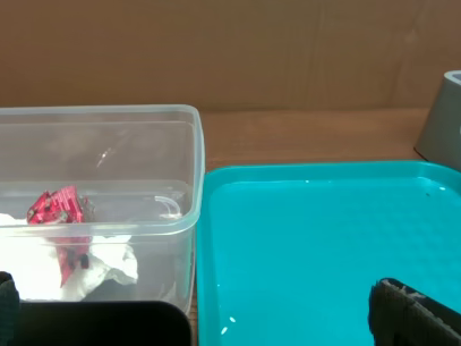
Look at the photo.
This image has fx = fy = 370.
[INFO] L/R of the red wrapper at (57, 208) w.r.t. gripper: Left
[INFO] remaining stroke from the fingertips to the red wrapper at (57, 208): 19.5 cm
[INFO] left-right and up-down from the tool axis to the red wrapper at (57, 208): 12.0 cm to the left, then 10.2 cm down
